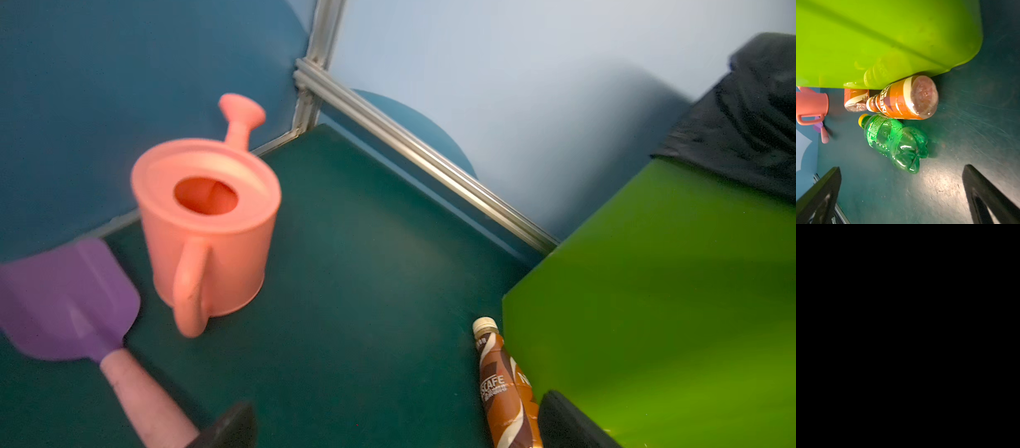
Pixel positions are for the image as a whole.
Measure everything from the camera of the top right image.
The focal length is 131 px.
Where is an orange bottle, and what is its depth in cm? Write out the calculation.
Pixel: (901, 100)
Edges: (901, 119), (902, 80)
Size in the image = √((902 - 901)² + (119 - 80)²) = 39 px
Real size ≈ 5.2 cm
Distance = focal length · real size / size in the image = 131 · 5.2 / 39 = 17.5 cm
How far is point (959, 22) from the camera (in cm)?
10.9
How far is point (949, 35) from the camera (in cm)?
11.1
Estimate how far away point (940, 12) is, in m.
0.088
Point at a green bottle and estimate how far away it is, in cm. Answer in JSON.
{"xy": [892, 140], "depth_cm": 19.2}
